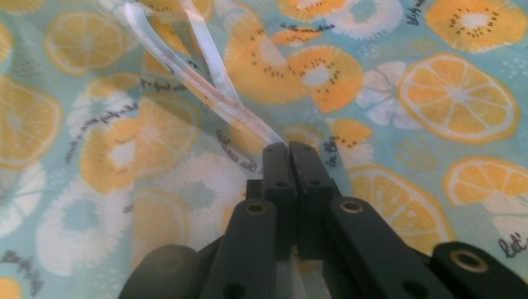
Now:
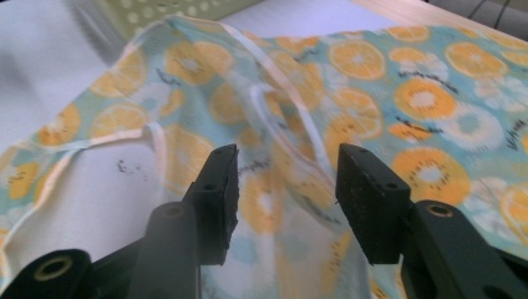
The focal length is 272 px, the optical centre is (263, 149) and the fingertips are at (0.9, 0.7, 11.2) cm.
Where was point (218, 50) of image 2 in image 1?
out of view
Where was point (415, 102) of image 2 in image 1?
[302, 3]
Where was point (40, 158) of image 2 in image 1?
out of view
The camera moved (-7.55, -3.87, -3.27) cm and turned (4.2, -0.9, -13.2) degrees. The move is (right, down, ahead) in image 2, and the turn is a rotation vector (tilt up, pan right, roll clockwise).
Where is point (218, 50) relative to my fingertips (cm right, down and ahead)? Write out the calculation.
Match in image 1: out of view, so can't triangulate
Depth: about 23.5 cm
Right of the camera = (x - centre x) * depth / focal length = (218 - 263) * 23.5 / 272 = -3.9 cm
Down from the camera = (y - centre y) * depth / focal length = (50 - 149) * 23.5 / 272 = -8.6 cm
From the fingertips = (right, down, depth) - fingertips = (-3.9, -8.6, 23.5) - (0.9, 0.7, 11.2) = (-4.8, -9.3, 12.3) cm
Would closing now pinch that exact spot? no
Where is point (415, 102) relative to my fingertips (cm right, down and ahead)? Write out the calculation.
Match in image 1: (302, 3)
Lens distortion: small
Corrected for the turn = (302, 3) rotated by (-4.2, 0.9, 13.2) degrees = (334, 40)
Parallax in x = 334 - 415 = -81 px
Pixels from centre = 334 - 263 = 71 px
Depth = (focal length * move right - pixels from centre * move ahead) / parallax = (272 * (-7.55) - 71 * (-3.27)) / (-81) = (-2053.6 - (-232.17)) / (-81) = -1821.43 / (-81) = 22.5 cm
Right of the camera = (x - centre x) * depth / focal length = (415 - 263) * 22.5 / 272 = 12.6 cm
Down from the camera = (y - centre y) * depth / focal length = (102 - 149) * 22.5 / 272 = -3.9 cm
From the fingertips = (right, down, depth) - fingertips = (12.6, -3.9, 22.5) - (0.9, 0.7, 11.2) = (11.7, -4.6, 11.3) cm
Would closing now pinch that exact spot? no
